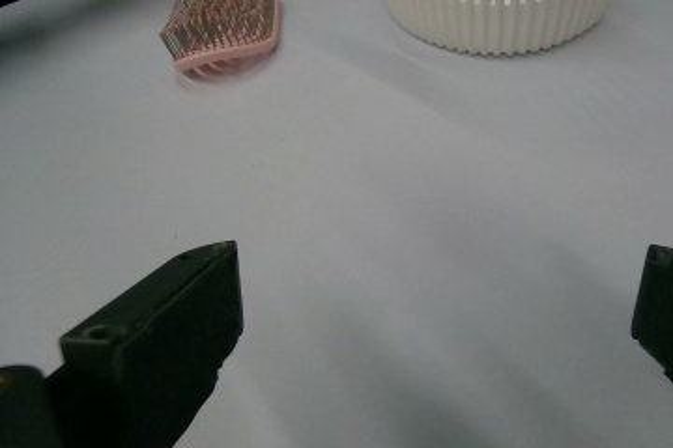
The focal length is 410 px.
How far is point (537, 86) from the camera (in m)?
0.216
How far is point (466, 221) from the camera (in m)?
0.171
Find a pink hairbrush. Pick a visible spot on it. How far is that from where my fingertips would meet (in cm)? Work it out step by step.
Where the fingertips would meet: at (427, 247), depth ≈ 11.2 cm
Pink hairbrush: at (219, 32), depth ≈ 28.4 cm
Forward = object depth - fingertip depth = 28.4 - 11.2 = 17.2 cm
Right of the fingertips ≈ -13.3 cm
Down from the fingertips ≈ -14.1 cm
Distance = sqrt(forward^2 + right^2 + down^2) = sqrt(17.2^2 + (-13.3)^2 + (-14.1)^2) = 25.9 cm
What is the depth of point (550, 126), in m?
0.198
